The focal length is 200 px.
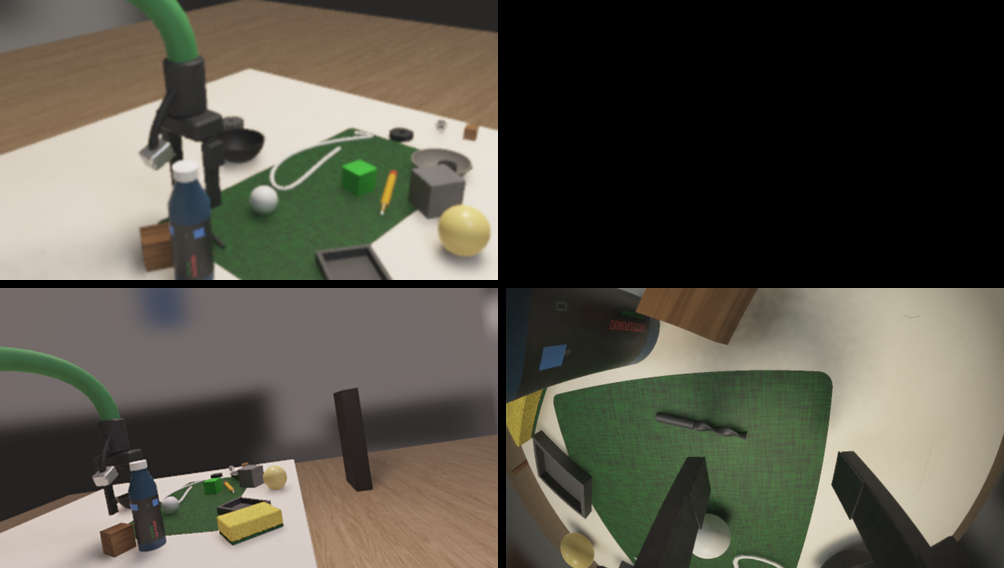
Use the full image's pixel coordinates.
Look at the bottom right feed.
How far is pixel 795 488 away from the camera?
15.9 centimetres

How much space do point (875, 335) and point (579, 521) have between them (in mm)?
439

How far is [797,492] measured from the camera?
0.161m

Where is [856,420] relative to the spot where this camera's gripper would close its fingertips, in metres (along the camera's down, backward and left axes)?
(-0.030, -0.035, -0.068)

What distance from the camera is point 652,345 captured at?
0.110 meters

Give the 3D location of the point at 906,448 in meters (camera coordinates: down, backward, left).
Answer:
(0.020, -0.147, -0.145)

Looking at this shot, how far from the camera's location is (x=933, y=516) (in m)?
0.199

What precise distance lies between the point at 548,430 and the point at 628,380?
0.509 feet

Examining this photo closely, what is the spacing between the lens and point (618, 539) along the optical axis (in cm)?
20.2

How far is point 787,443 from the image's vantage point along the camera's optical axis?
0.143 m

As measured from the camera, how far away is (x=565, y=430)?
0.137 meters

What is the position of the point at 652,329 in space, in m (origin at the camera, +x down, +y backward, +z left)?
(-0.062, -0.100, 0.065)

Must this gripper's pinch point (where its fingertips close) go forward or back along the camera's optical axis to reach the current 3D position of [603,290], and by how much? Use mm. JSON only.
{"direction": "back", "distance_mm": 48}

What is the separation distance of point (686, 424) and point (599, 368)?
2.72 inches

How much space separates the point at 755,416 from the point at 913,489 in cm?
20.9

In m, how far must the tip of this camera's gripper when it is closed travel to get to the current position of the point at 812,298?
0.112

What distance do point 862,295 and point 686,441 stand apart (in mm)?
169

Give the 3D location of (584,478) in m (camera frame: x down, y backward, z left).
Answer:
(0.054, -0.149, 0.184)

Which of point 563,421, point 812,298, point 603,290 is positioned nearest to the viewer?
point 603,290

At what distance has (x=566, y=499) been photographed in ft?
0.519

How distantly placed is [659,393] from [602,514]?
0.197 m

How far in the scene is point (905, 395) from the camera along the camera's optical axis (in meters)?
0.128

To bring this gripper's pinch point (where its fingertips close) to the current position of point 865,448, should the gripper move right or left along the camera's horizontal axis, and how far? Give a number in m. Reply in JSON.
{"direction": "right", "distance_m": 0.084}

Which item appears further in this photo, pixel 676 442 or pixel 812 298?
pixel 676 442

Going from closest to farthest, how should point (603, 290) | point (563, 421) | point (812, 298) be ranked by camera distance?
point (603, 290)
point (812, 298)
point (563, 421)

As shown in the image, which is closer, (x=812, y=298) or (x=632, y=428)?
(x=812, y=298)
